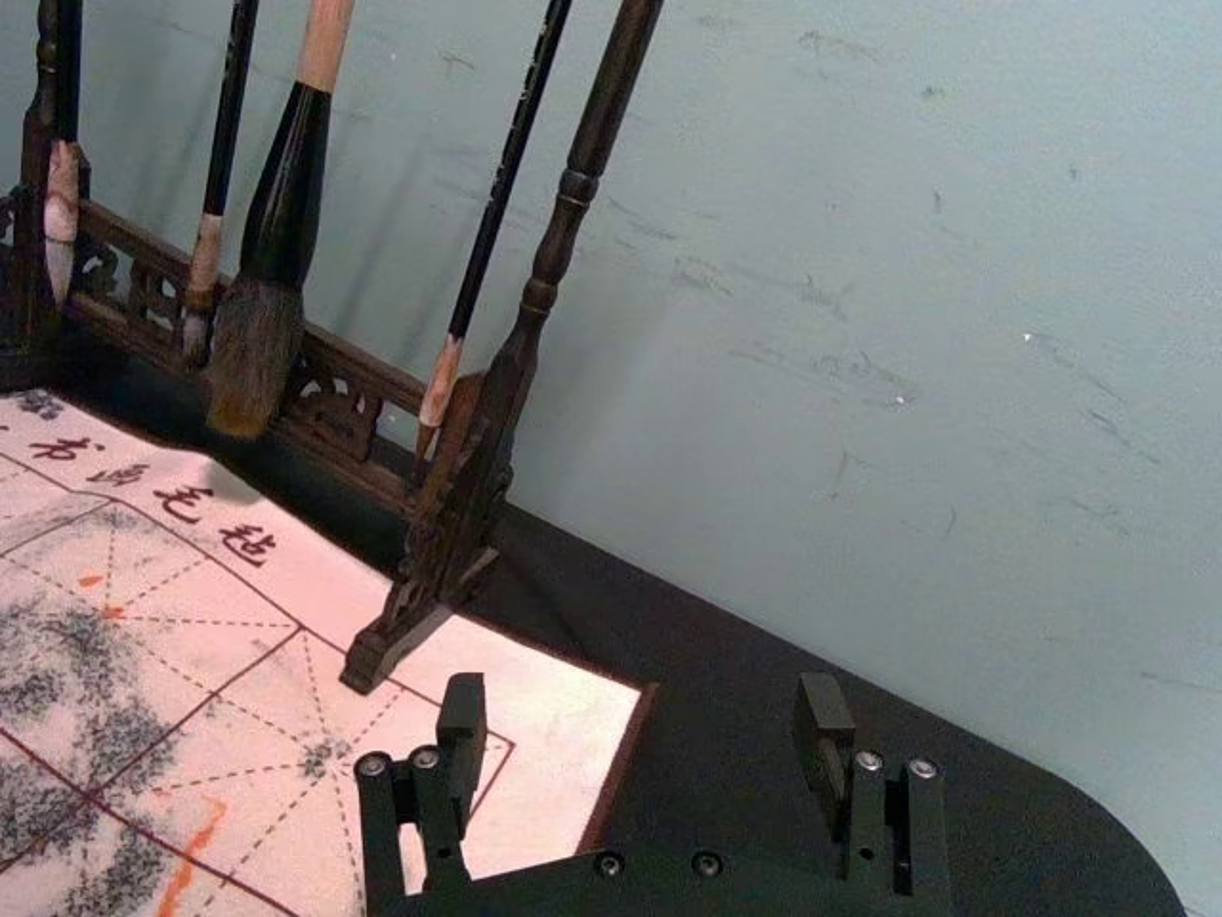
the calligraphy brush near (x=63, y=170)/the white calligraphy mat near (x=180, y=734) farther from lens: the calligraphy brush
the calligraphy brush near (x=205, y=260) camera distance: 31 centimetres
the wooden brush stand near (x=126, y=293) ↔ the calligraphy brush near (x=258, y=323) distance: 20 centimetres
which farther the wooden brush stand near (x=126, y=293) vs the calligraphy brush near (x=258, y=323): the wooden brush stand
